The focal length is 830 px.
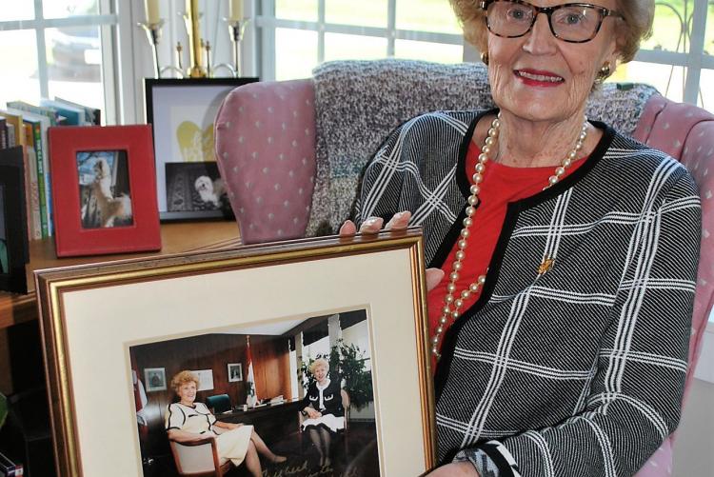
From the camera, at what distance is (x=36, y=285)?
784mm

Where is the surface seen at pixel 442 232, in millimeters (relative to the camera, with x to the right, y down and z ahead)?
(131, -9, 1278)

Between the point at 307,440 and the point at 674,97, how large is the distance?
48.0 inches

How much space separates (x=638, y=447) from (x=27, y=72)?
1.83 metres

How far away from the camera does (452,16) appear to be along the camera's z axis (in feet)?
6.97

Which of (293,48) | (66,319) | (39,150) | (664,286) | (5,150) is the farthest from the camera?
(293,48)

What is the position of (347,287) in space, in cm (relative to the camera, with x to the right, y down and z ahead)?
(-1, 5, 92)

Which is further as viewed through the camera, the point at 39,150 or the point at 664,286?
the point at 39,150

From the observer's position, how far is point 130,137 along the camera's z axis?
1.55m

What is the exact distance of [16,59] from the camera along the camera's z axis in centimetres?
216

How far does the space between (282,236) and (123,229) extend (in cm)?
31

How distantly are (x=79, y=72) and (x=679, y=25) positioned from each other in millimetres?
1588

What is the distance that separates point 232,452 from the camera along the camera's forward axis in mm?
872

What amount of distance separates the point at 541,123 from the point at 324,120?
459 mm

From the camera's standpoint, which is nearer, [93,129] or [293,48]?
[93,129]

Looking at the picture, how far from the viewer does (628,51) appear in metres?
1.25

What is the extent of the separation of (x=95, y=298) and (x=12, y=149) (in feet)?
2.18

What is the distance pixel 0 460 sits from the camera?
4.88 feet

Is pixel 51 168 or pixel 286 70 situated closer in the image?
pixel 51 168

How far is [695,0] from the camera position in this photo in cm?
166

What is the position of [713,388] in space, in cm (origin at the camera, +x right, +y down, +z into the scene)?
(75, 32, 176)

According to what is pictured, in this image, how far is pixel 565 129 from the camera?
4.05 ft

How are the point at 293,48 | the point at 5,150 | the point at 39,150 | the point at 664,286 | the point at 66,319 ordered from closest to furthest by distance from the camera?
the point at 66,319
the point at 664,286
the point at 5,150
the point at 39,150
the point at 293,48
